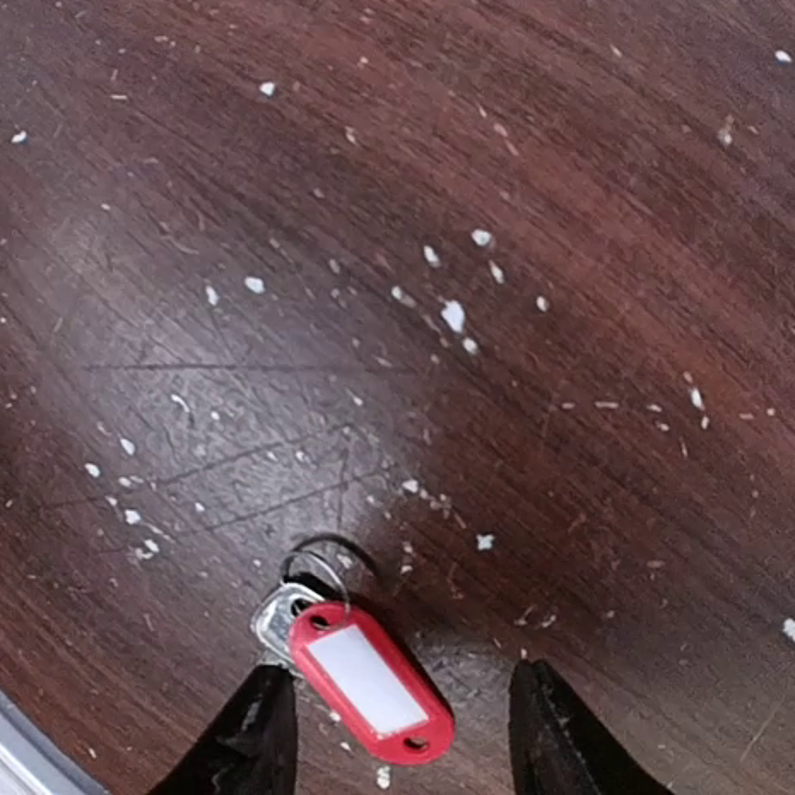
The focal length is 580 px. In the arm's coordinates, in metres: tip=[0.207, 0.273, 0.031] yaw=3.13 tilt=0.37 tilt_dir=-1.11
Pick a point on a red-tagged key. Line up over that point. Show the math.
Red-tagged key: pixel (387, 701)
Going straight down, the gripper lands at: (420, 629)
Offset right in the image: about -0.008 m
Offset up in the image: about -0.018 m
Image right, in the arm's axes = (cos(yaw), sin(yaw)) = (cos(3.13), sin(3.13)) = (-1.000, 0.012)
Image up, in the arm's axes = (-sin(yaw), cos(yaw)) = (-0.012, -1.000)
Move = offset right * image right + offset up * image up = -0.008 * (-1.000, 0.012) + (-0.018) * (-0.012, -1.000) = (0.008, 0.018) m
New position = tip + move = (0.207, 0.273) + (0.008, 0.018) = (0.215, 0.291) m
Length of the move = sqrt(0.008^2 + 0.018^2) = 0.01970 m
Already lined up (within 0.02 m)? 0.01970 < 0.02, so yes
